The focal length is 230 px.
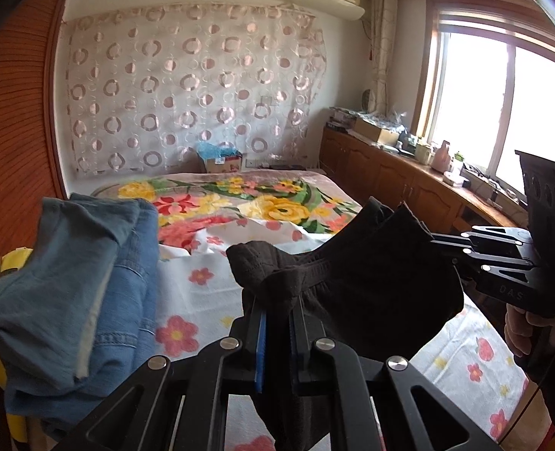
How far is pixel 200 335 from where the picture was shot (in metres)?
0.227

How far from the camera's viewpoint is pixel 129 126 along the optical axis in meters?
1.425

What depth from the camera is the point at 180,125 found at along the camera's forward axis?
63.34 inches

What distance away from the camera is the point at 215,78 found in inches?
59.78

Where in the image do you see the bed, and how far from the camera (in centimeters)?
(207,291), 28.3 centimeters

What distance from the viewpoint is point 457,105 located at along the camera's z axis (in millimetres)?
1285

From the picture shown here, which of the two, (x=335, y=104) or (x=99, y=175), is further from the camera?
(x=335, y=104)

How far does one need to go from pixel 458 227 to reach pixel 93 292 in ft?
5.051

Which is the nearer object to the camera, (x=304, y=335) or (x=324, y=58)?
(x=304, y=335)

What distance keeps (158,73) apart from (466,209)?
2227 millimetres

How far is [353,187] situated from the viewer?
187.8 centimetres

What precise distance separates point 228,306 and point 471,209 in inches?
53.87

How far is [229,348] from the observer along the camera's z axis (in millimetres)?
69

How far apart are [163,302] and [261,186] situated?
1.015 meters

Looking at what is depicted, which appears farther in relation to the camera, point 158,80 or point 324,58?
point 324,58

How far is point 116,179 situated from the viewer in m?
1.579

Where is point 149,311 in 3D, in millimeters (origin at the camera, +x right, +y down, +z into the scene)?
(-134, 88, 208)

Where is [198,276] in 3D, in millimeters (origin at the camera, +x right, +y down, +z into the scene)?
(-107, 68, 301)
